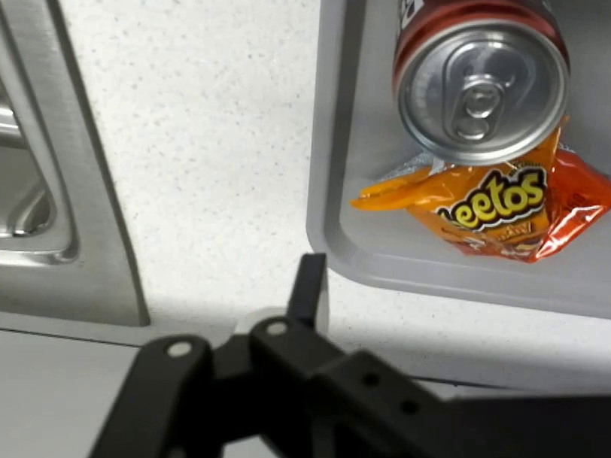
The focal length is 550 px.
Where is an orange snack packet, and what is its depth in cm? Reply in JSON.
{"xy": [509, 210], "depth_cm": 26.6}
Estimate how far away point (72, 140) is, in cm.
33.4
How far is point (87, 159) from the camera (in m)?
0.345
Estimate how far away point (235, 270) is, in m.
0.419
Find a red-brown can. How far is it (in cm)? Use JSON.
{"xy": [482, 52], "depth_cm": 16.3}
